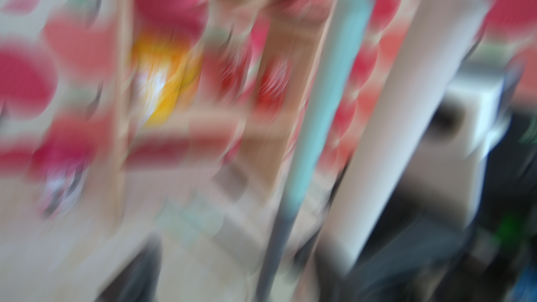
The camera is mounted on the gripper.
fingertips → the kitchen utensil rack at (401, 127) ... 7.8 centimeters
